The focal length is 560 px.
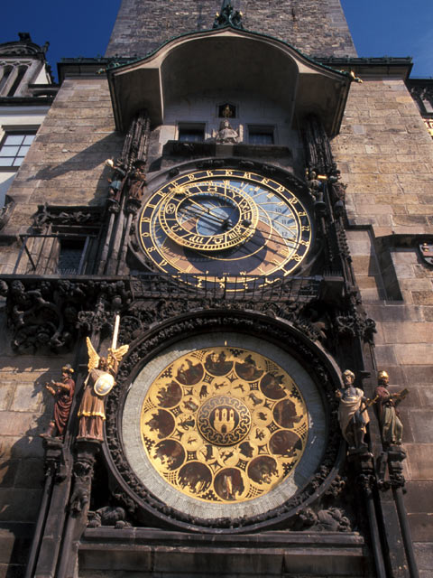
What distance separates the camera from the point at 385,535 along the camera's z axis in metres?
5.99

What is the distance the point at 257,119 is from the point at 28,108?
6376 millimetres

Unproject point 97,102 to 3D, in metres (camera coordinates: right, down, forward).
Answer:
(-2.84, -4.46, 13.36)

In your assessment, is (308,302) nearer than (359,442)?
No

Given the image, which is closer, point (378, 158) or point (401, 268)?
point (401, 268)

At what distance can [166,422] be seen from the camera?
7363 millimetres

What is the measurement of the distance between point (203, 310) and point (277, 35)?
11.6m

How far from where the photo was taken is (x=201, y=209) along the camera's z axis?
1023 centimetres

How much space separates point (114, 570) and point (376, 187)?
8.25 metres

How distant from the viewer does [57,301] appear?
8273mm

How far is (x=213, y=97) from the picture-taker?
515 inches

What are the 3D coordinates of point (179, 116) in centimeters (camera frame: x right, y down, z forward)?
(-85, -391, 1263)

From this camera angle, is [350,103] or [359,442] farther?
[350,103]

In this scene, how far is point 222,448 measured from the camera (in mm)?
7211

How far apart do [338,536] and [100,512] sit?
2709mm

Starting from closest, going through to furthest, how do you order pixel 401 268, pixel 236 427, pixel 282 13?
pixel 236 427 → pixel 401 268 → pixel 282 13

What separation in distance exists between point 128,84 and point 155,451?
26.2 feet

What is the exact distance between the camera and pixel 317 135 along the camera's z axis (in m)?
11.5

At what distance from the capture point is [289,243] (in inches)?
383

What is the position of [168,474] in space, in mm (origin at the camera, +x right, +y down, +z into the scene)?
(-598, 2296, 6914)

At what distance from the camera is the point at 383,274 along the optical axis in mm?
9383

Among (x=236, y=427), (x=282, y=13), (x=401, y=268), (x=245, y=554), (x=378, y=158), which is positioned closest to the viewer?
(x=245, y=554)

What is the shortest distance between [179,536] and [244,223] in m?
5.52
